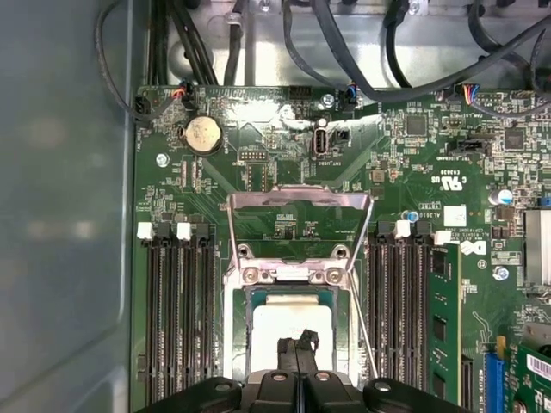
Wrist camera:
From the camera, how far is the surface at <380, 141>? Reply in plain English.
Relative to the camera, the surface at <380, 141> sits at a depth of 7.8 inches.
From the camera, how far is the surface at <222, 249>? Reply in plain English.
Relative to the camera, the surface at <222, 249> sits at a depth of 7.7 inches.
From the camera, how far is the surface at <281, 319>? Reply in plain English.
Relative to the camera, the surface at <281, 319> sits at a depth of 7.3 inches.
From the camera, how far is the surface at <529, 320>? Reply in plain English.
Relative to the camera, the surface at <529, 320> sits at a depth of 7.7 inches.
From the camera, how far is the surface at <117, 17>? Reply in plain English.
Relative to the camera, the surface at <117, 17> sits at a depth of 6.9 inches.
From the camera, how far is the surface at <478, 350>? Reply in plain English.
Relative to the camera, the surface at <478, 350> sits at a depth of 7.7 inches.
